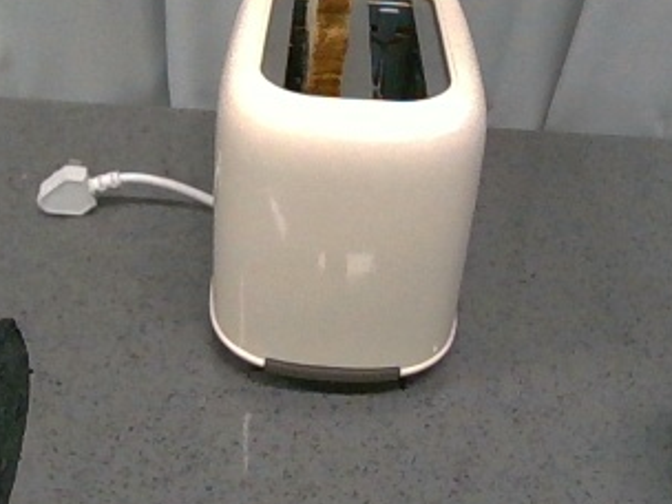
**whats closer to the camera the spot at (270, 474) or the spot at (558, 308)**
The spot at (270, 474).

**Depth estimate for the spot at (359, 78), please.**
41.4 centimeters.

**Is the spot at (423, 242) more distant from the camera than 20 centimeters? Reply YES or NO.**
YES.

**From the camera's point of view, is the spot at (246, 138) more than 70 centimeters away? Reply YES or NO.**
NO.

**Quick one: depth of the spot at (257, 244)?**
42.2 centimeters.

